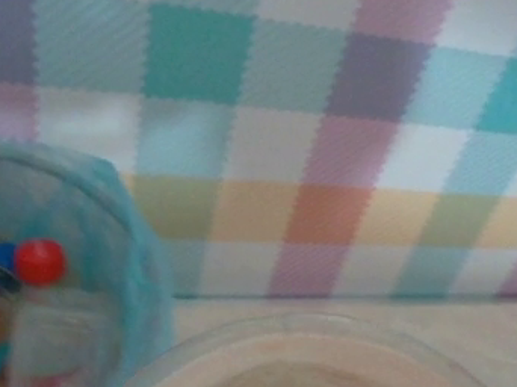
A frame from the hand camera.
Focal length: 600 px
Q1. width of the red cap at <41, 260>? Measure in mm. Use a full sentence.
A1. The estimated width of the red cap at <41, 260> is 32 mm.

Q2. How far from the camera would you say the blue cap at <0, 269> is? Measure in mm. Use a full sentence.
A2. From the viewpoint of this photo, the blue cap at <0, 269> is 385 mm away.

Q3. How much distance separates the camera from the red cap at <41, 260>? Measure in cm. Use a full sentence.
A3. From the lens, the red cap at <41, 260> is about 37.6 cm away.

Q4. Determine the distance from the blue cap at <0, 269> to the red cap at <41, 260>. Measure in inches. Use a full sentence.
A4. As the crow flies, the blue cap at <0, 269> to the red cap at <41, 260> is 1.3 in.

